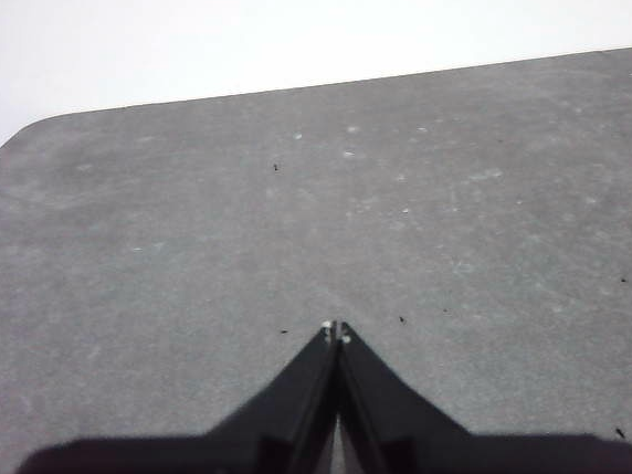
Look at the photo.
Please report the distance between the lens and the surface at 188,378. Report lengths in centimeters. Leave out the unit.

28.7

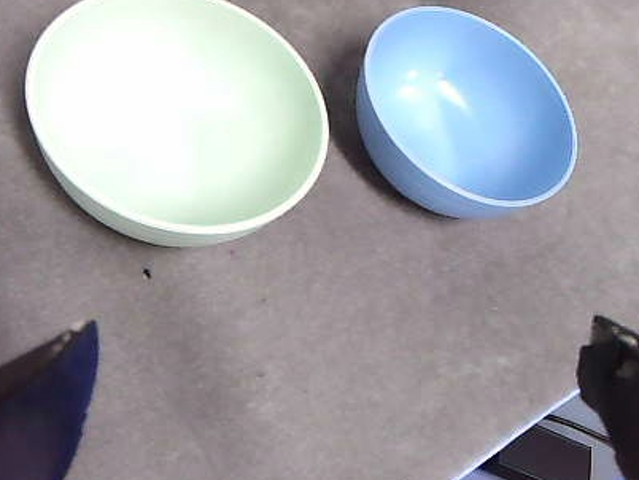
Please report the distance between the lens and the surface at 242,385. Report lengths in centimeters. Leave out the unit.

33.9

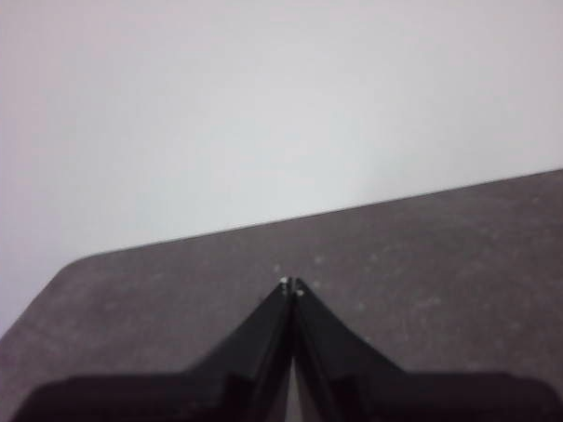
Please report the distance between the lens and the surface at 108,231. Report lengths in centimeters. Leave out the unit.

78.1

